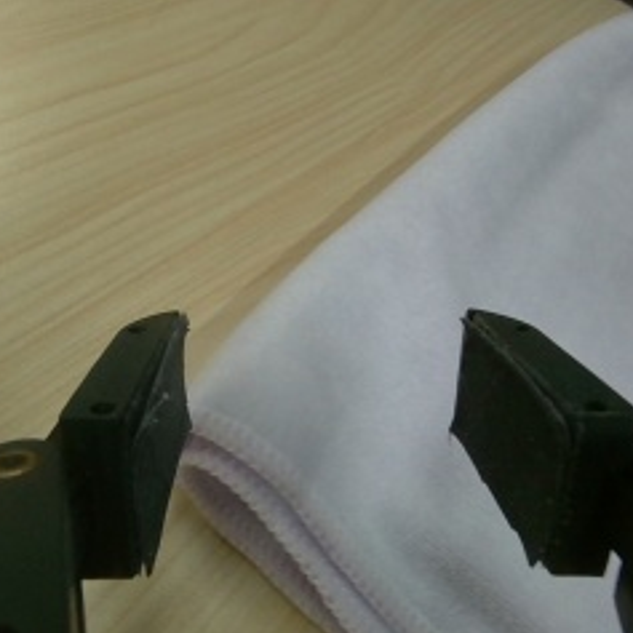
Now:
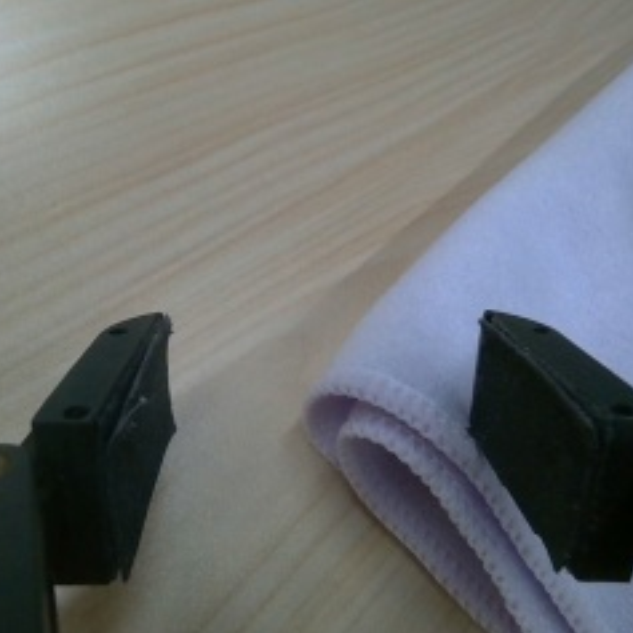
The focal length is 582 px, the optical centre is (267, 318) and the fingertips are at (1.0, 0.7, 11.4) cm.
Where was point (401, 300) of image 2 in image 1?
[241, 341]
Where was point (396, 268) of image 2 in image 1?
[243, 311]
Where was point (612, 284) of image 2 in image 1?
[426, 310]
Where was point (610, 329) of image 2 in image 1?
[422, 350]
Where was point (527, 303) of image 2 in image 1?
[353, 329]
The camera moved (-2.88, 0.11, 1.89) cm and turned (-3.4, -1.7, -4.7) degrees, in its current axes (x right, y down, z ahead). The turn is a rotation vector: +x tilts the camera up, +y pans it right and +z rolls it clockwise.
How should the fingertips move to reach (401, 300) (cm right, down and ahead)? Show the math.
In image 1: (241, 341)
Lens distortion: small
With the camera's turn undone = (241, 341) rotated by (3.4, 1.7, 4.7) degrees = (258, 305)
Parallax in x = 258 - 401 = -143 px
Pixels from centre = 258 - 267 = -9 px
Depth = (focal length × move right - pixels from centre × move ahead) / parallax = (582 × (-2.88) - (-9) × 1.89) / (-143) = (-1676.16 - (-17.01)) / (-143) = -1659.15 / (-143) = 11.6 cm
Right of the camera = (x - centre x) × depth / focal length = (401 - 267) × 11.6 / 582 = 2.7 cm
Down from the camera = (y - centre y) × depth / focal length = (300 - 318) × 11.6 / 582 = -0.4 cm
From the fingertips = (right, down, depth) - fingertips = (2.7, -0.4, 11.6) - (1.0, 0.7, 11.4) = (1.7, -1.1, 0.2) cm
Between the fingers? maybe
